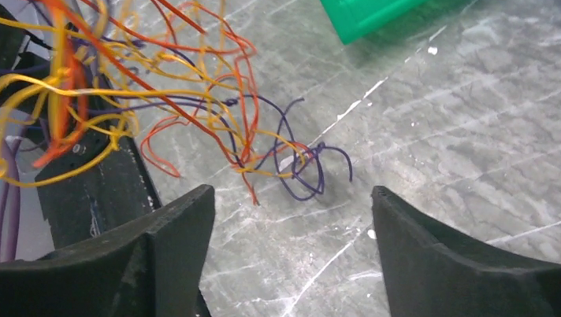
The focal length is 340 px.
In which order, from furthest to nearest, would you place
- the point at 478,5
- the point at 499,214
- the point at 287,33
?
the point at 287,33
the point at 478,5
the point at 499,214

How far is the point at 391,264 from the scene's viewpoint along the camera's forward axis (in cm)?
11.5

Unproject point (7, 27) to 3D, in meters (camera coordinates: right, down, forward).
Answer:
(-0.253, -0.122, 0.330)

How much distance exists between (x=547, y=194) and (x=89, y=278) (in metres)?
0.23

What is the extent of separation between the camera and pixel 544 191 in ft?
0.61

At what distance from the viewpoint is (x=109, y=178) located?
14.11 inches

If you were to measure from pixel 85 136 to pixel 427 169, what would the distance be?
354 millimetres

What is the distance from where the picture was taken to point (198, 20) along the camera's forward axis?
379 millimetres

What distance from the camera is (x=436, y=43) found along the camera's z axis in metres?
0.24

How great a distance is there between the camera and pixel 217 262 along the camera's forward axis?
274 mm

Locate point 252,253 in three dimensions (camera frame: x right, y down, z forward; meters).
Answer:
(-0.021, 0.072, 0.262)

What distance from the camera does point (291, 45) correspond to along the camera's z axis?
1.013 feet

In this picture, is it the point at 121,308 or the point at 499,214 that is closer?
the point at 121,308

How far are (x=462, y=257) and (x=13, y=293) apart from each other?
7.8 centimetres

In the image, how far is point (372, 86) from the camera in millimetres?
259

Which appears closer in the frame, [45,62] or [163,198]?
[163,198]

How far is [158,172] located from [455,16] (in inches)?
11.38

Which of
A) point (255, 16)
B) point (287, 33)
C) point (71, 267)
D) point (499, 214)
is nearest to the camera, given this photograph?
point (71, 267)

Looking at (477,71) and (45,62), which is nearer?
(477,71)

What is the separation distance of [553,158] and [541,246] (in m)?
0.05

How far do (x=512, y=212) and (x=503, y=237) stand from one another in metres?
0.02

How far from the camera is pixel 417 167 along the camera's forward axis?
225 millimetres

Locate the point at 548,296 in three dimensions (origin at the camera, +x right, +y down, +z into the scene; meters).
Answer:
(0.036, 0.019, 0.044)
